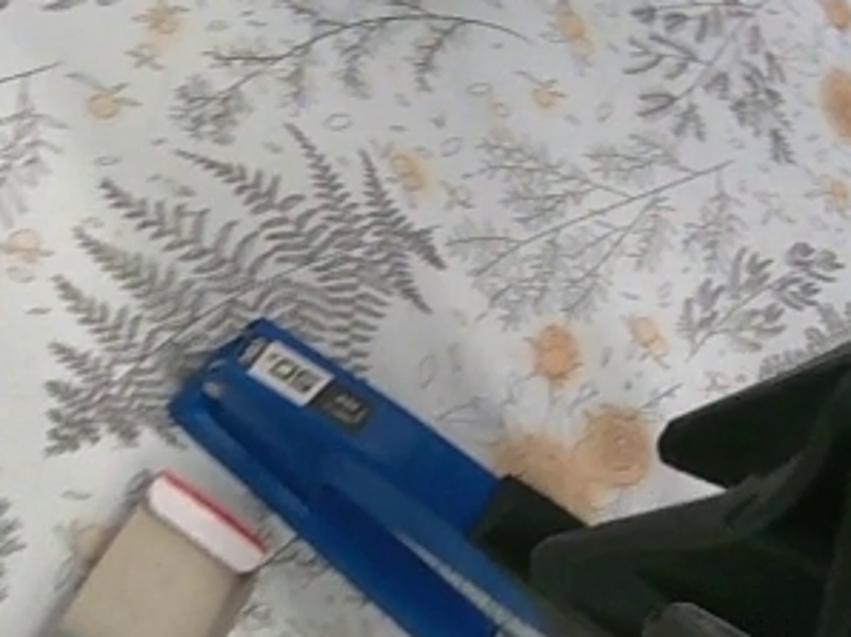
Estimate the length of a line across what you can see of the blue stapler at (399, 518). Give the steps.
Physical size: about 4.9 cm
Opposite edges: (347, 576), (460, 451)
Size in the image = sqrt((460 - 347)^2 + (576 - 451)^2) = 169 px
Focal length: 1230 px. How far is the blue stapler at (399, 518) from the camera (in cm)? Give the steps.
Depth = focal length * physical size / size in the image = 1230 * 4.9 / 169 = 35.7 cm
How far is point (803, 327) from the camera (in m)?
0.491
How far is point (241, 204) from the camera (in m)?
0.389
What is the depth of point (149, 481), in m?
0.348
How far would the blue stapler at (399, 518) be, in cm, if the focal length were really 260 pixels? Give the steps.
Depth = focal length * physical size / size in the image = 260 * 4.9 / 169 = 7.5 cm
